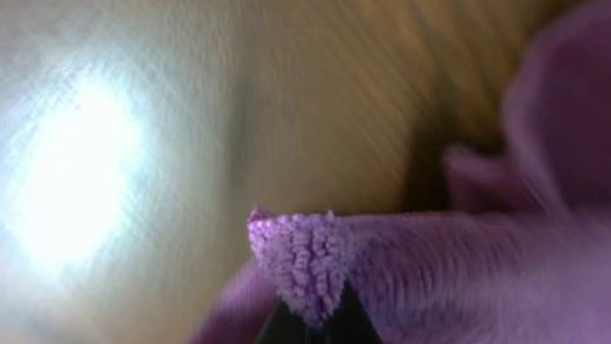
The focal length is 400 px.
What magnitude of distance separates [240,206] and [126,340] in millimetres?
86

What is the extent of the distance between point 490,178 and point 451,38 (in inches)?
2.43

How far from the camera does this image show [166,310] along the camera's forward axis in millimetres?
185

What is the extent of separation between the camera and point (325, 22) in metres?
0.154

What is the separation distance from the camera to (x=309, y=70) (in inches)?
6.23

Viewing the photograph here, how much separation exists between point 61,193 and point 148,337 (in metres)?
0.077

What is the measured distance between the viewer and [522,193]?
17.1cm

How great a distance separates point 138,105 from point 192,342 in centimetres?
11.2

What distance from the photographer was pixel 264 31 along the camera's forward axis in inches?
6.06

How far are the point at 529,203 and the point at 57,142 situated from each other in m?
0.203

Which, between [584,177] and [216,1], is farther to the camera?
[584,177]

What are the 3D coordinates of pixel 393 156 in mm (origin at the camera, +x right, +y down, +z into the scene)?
(37, -7, 168)

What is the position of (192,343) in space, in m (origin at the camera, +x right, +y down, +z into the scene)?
(-0.053, 0.080, 0.189)

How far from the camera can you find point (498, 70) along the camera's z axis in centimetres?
15.9

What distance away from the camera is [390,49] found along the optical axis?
157 mm

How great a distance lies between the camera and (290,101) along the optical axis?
0.161 meters

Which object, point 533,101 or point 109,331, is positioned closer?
point 533,101

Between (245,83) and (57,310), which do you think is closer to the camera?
(245,83)

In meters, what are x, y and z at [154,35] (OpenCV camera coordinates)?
(-0.059, -0.054, 0.154)

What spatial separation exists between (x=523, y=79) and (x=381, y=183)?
0.073 meters

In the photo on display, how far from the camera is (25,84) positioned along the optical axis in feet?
0.518
